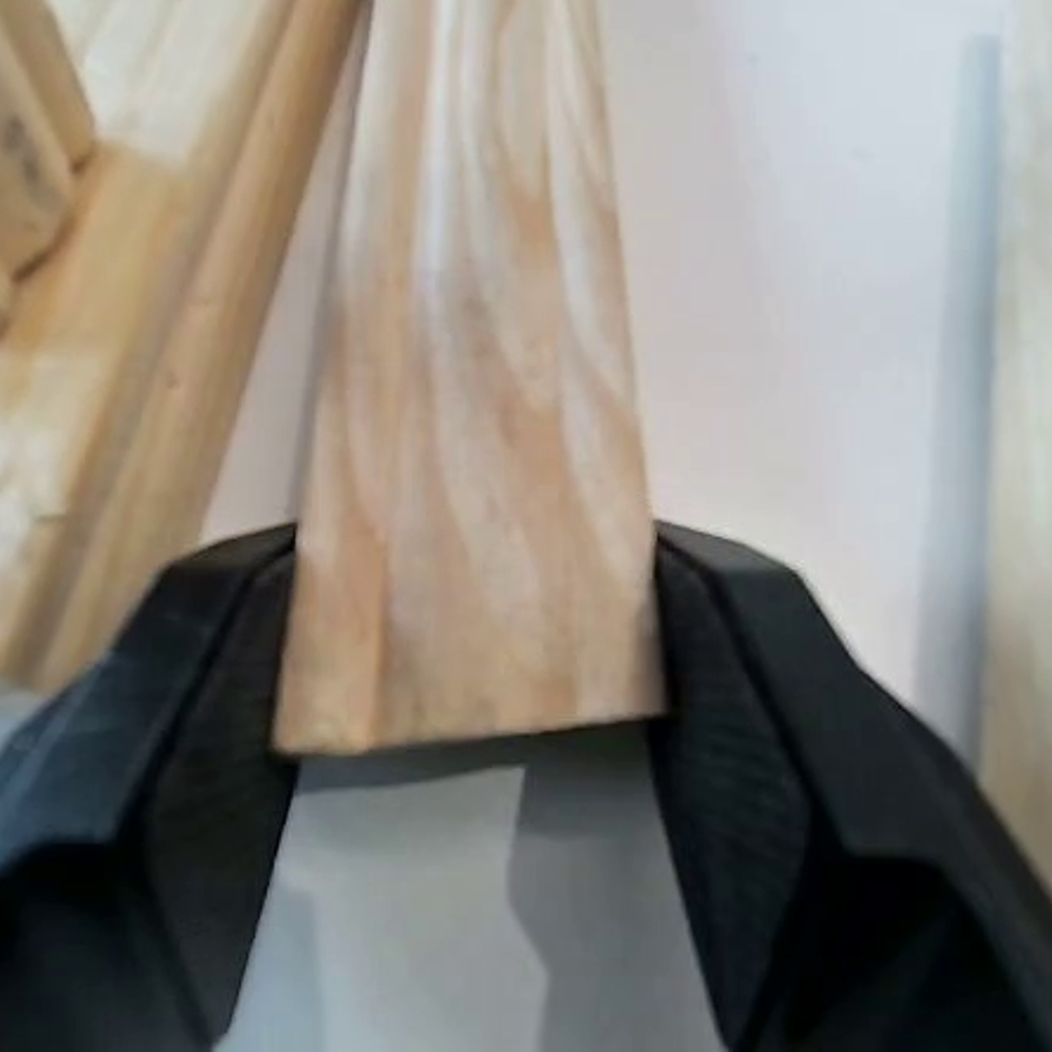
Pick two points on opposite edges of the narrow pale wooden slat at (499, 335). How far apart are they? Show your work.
Actual size ≈ 4.0 cm
Edges: (325, 335), (630, 335)
Size in the image = 630 - 325 = 305 px
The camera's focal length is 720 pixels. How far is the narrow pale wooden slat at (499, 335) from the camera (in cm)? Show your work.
Distance = focal length * actual size / size in the image = 720 * 4.0 / 305 = 9.4 cm
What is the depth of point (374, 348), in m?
0.091
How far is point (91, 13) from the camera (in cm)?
10.7
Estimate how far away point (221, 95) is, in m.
0.099
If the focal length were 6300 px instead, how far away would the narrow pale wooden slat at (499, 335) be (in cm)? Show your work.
Distance = focal length * actual size / size in the image = 6300 * 4.0 / 305 = 82.6 cm
